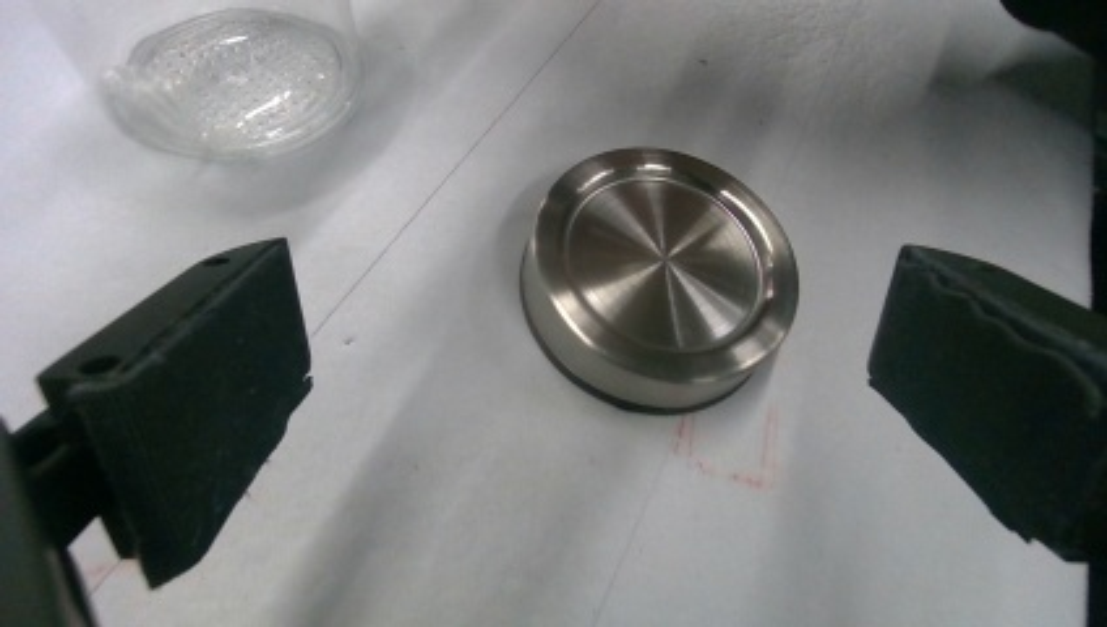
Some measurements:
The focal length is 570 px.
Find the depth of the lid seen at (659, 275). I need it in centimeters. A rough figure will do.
15 centimeters
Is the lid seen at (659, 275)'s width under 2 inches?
no
